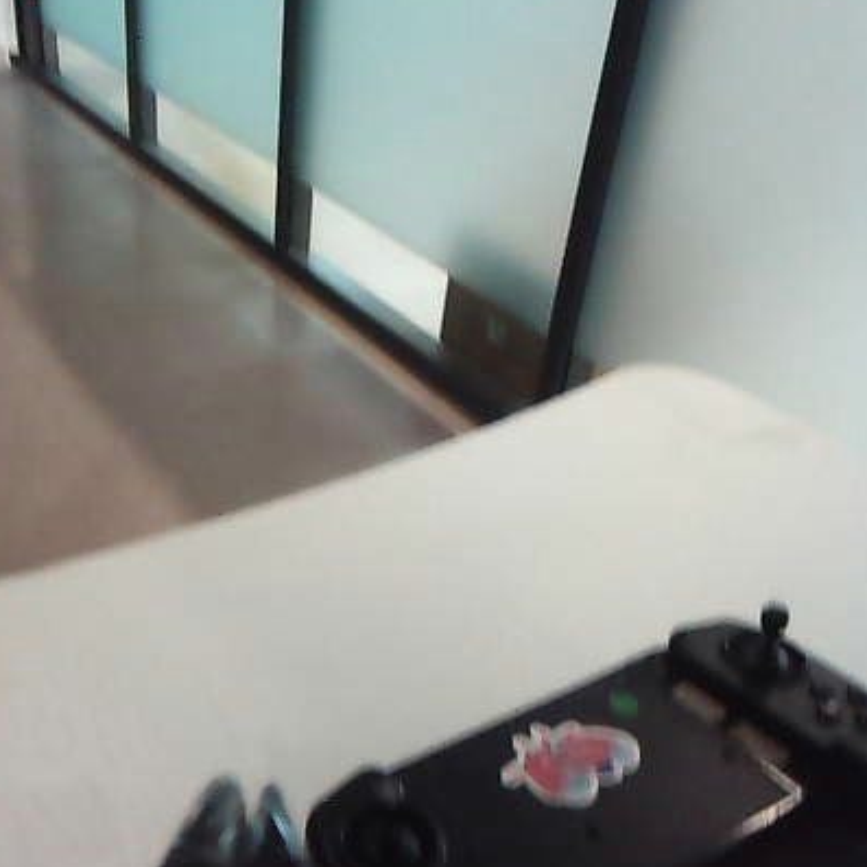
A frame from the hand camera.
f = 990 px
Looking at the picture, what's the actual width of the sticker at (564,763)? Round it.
4 centimeters

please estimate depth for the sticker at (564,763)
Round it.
32 centimeters

